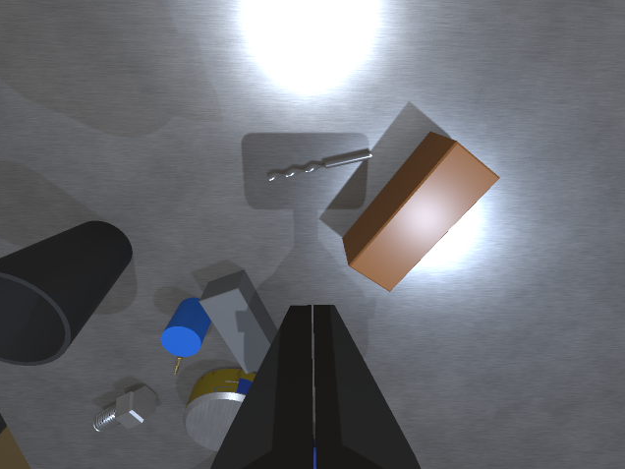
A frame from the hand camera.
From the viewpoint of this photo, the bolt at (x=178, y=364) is 0.310 metres away.
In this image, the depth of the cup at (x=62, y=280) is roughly 0.183 metres.
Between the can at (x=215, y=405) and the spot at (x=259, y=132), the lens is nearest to the spot at (x=259, y=132).
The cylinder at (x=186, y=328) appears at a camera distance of 0.249 metres.
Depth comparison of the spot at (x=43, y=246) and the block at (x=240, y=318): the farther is the block at (x=240, y=318).
